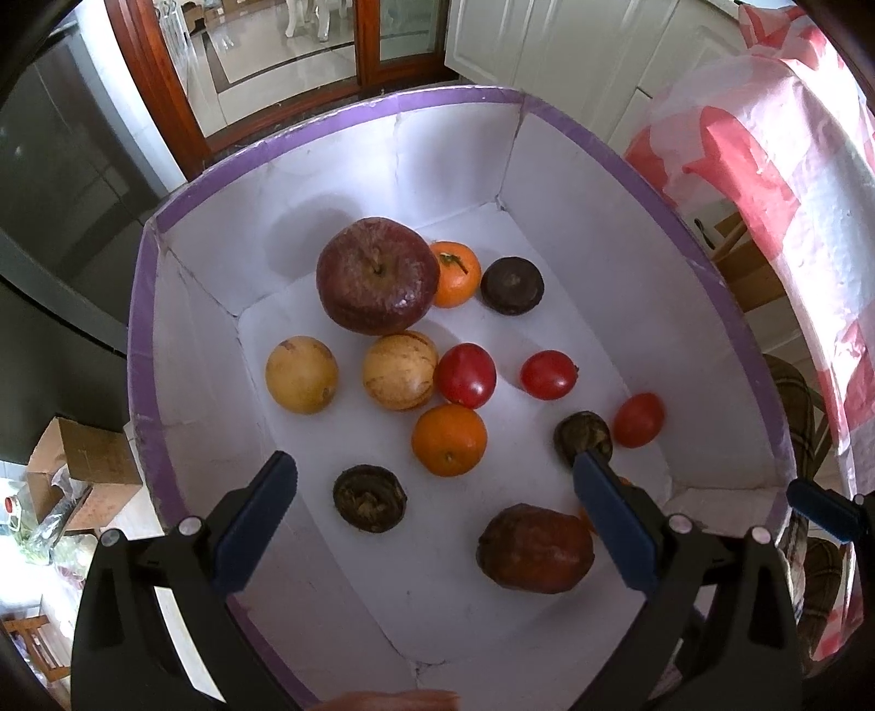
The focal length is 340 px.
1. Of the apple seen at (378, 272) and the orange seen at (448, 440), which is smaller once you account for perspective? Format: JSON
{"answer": "orange"}
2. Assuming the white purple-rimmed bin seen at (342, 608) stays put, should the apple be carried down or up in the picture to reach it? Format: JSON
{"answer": "down"}
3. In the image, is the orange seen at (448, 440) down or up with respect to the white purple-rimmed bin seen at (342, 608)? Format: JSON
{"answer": "up"}
